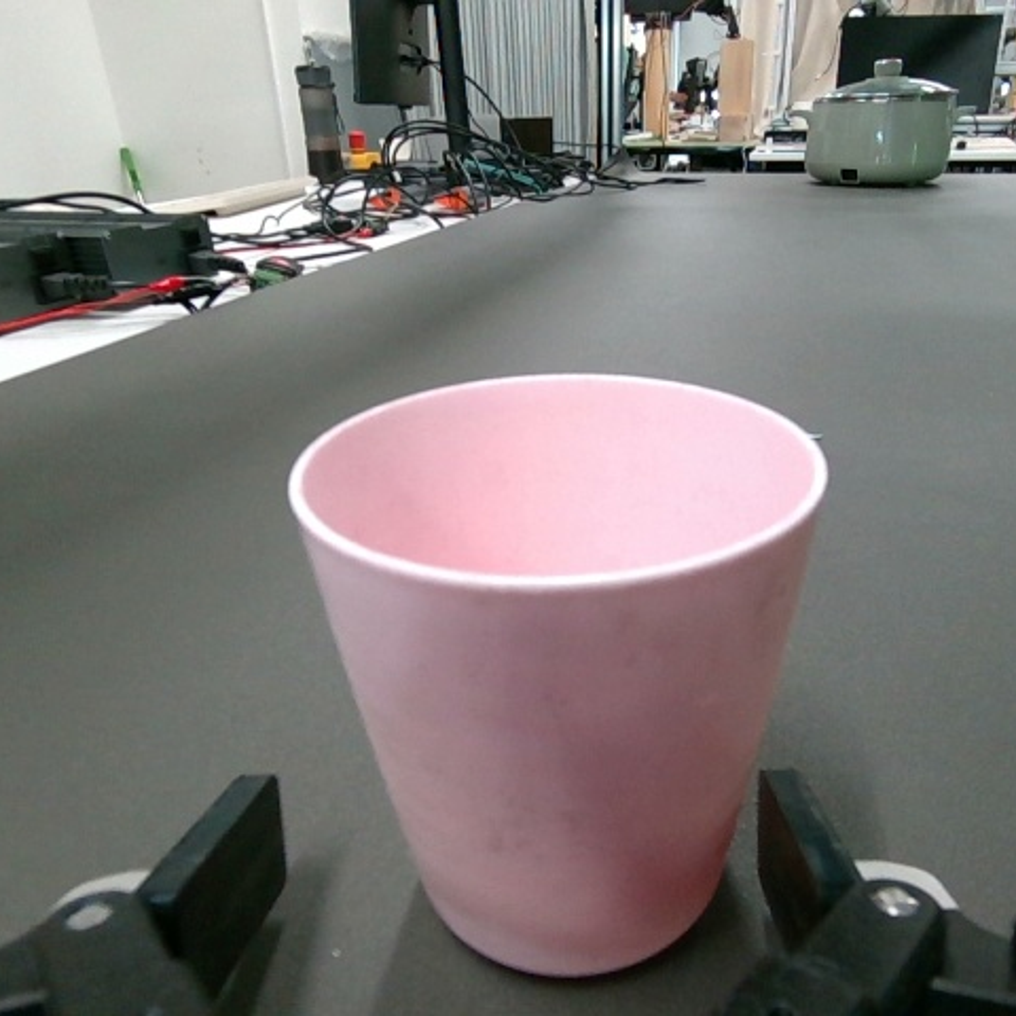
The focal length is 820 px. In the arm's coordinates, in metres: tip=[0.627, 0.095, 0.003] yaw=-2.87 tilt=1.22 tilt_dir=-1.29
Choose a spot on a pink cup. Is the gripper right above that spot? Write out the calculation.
Pink cup: at (534, 682)
Going straight down, the gripper lands at: (524, 827)
Offset right in the picture ≈ 0.008 m
Offset up in the picture ≈ -0.046 m (measured parallel to the ground, though from here the point appears above the landing spot)
Picture right, in the arm's axes = (cos(yaw), sin(yaw)) = (cos(-2.87), sin(-2.87)) = (-0.963, -0.268)
Picture up, in the arm's axes = (-sin(yaw), cos(yaw)) = (0.268, -0.963)
Move = offset right · picture right + offset up · picture up = 0.008 · (-0.963, -0.268) + (-0.046) · (0.268, -0.963) = (-0.020, 0.042) m
Goal = tip + move = (0.627, 0.095) + (-0.020, 0.042) = (0.607, 0.137) m
Length of the move = √((-0.020)² + 0.042²) = 0.047 m
Lined up (within 0.02 m)? 0.047 ≥ 0.02, so no
